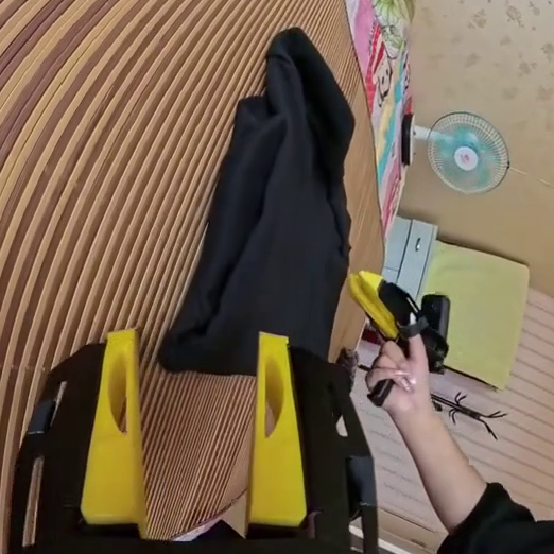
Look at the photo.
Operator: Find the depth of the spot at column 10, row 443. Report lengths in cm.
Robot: 9.8cm
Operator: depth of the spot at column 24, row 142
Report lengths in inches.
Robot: 3.7in
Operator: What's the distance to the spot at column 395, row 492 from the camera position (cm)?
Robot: 225.3cm
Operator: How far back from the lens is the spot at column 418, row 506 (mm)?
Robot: 2152mm
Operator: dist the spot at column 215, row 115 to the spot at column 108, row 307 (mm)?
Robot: 156mm
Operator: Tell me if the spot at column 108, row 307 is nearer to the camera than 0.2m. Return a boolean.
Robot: True
